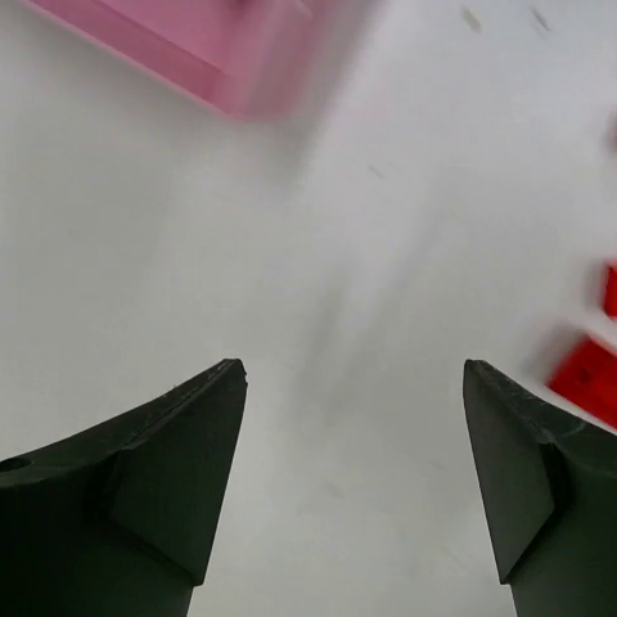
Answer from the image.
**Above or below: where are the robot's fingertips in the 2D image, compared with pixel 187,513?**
above

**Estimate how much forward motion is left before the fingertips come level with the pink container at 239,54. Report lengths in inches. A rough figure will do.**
5

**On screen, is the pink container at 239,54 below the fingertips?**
no

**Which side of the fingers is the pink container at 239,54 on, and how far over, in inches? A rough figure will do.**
left 2

